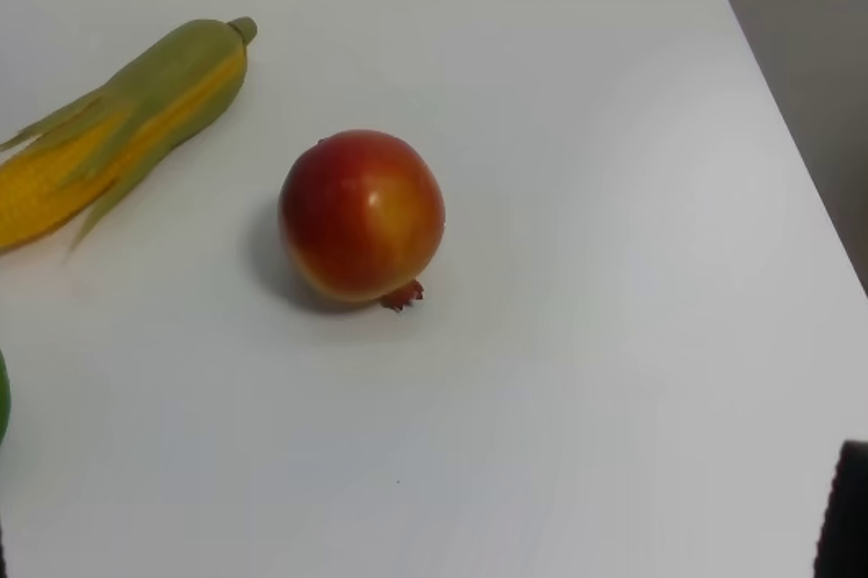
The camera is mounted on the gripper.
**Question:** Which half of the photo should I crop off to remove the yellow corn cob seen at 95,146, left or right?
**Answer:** left

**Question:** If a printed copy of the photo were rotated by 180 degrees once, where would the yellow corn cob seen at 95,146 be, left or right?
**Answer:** right

